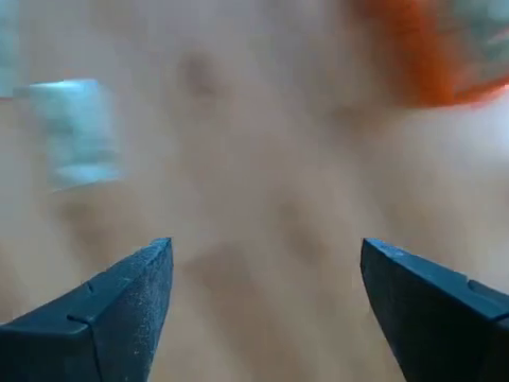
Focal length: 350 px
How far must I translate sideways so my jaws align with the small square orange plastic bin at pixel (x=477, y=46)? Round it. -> 16 centimeters to the right.
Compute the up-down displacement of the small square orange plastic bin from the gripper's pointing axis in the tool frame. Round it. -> Move 7 centimeters up.
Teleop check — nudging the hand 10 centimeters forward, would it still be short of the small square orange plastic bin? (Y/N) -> Y
